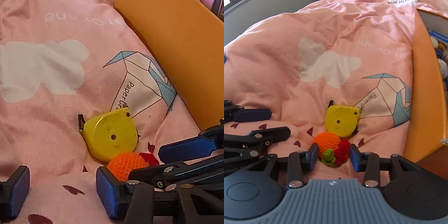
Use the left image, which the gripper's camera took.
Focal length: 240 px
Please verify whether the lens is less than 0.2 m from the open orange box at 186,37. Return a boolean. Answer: false
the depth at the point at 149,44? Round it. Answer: about 0.34 m
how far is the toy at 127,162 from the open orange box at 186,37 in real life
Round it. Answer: about 0.15 m
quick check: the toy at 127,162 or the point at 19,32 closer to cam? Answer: the toy at 127,162
